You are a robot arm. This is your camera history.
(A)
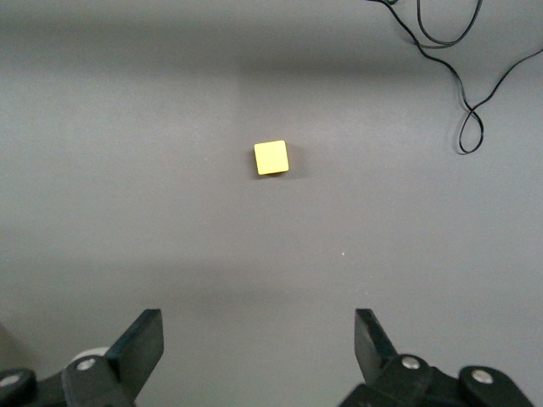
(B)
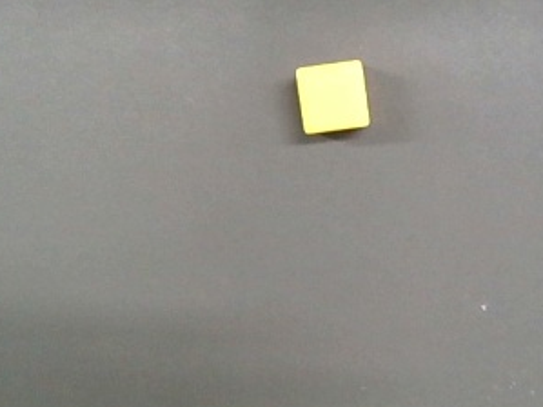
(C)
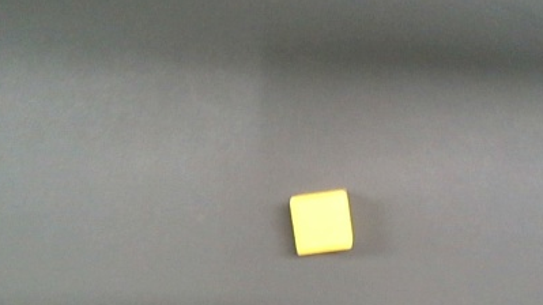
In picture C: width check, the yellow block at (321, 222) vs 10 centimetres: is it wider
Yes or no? no
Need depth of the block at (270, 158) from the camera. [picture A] 54.0 centimetres
